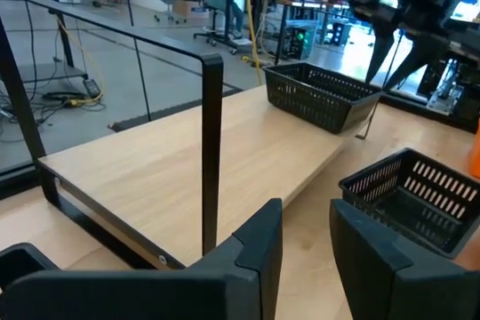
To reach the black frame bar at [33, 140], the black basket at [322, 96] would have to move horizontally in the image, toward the left.
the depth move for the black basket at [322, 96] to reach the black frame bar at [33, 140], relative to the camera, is closer
